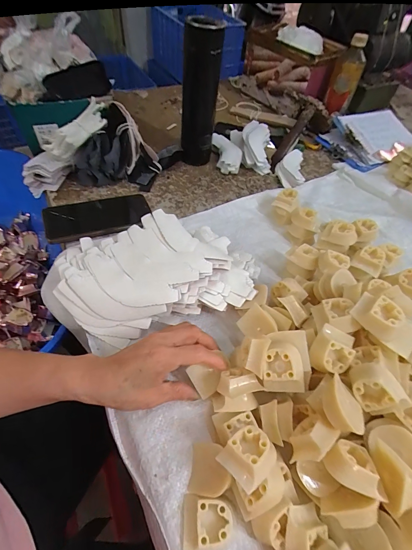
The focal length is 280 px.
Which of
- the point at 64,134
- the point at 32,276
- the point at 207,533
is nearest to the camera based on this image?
the point at 207,533

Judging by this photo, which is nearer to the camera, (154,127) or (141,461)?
(141,461)

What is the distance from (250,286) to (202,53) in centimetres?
41.7

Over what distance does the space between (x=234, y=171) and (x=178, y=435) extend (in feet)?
1.595

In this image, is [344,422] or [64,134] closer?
[344,422]

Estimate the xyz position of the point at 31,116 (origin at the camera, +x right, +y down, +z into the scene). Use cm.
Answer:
(-30.6, -27.8, 49.0)

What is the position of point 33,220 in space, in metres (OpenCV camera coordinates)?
(-0.451, -0.141, 0.728)

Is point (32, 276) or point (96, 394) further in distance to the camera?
point (32, 276)

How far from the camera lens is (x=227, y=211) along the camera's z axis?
495 millimetres

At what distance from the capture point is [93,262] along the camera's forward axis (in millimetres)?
343

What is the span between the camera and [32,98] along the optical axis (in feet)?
1.539

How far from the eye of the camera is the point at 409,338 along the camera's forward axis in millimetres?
273

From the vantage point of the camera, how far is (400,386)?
250 mm

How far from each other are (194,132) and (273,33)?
511 mm

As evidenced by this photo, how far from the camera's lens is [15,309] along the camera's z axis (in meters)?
0.476

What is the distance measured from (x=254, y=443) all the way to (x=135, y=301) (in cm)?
18.9

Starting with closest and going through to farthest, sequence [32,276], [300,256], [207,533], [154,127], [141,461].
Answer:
[207,533], [141,461], [300,256], [32,276], [154,127]

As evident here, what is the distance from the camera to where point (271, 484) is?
0.229 metres

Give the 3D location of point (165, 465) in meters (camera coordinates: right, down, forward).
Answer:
(-0.039, 0.181, 0.265)

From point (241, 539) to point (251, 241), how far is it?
1.193ft

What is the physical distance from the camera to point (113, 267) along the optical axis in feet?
1.116

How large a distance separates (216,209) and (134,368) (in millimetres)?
322

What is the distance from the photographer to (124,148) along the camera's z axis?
1.808ft
